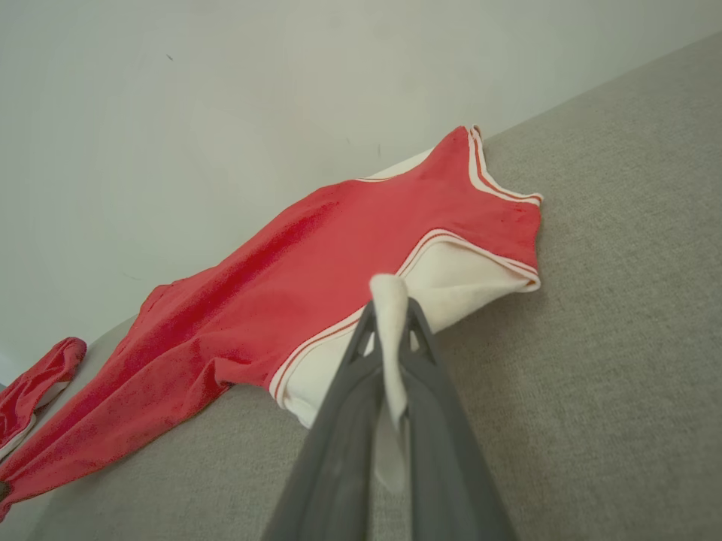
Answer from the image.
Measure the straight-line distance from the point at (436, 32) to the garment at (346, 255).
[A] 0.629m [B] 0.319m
B
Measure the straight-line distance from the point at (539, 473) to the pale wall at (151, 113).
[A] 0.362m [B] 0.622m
B
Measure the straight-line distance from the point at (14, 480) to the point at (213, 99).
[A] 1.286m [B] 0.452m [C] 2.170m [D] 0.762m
B
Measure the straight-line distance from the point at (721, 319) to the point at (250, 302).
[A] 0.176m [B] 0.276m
B
